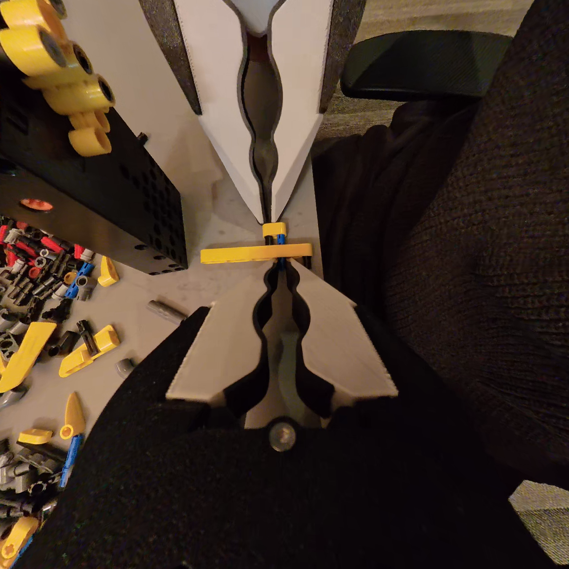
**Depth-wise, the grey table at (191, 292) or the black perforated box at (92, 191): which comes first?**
black perforated box

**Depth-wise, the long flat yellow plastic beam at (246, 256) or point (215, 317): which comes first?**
point (215, 317)

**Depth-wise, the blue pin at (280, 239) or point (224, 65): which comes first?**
point (224, 65)

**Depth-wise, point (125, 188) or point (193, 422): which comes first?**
point (193, 422)

